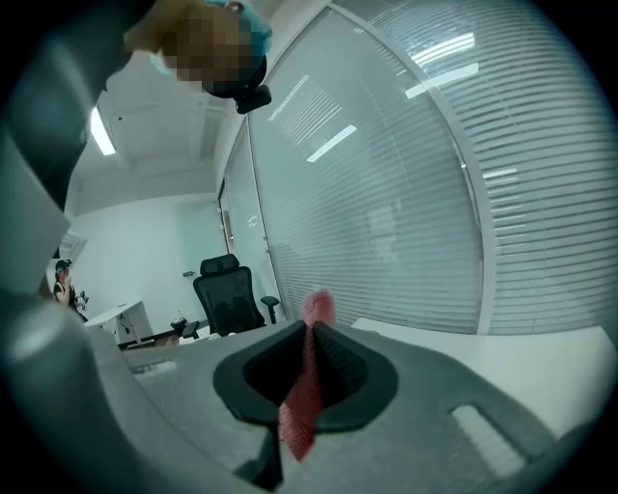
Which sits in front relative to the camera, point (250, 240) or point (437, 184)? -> Point (437, 184)
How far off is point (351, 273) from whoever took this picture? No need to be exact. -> 566 mm
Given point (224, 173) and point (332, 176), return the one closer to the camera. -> Point (332, 176)
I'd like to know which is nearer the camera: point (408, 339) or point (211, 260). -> Point (408, 339)
